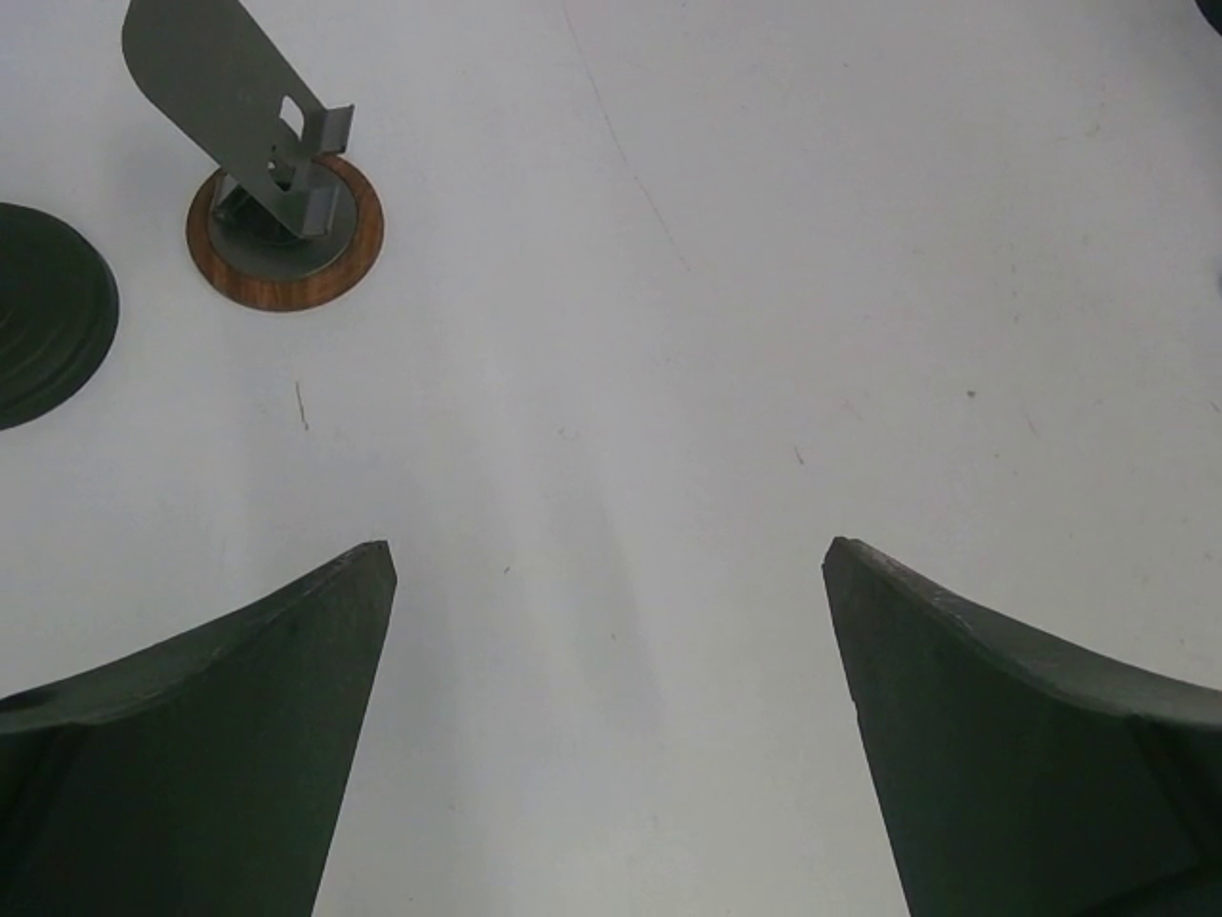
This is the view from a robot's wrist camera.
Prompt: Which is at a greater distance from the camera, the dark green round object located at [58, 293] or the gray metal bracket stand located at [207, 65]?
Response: the dark green round object

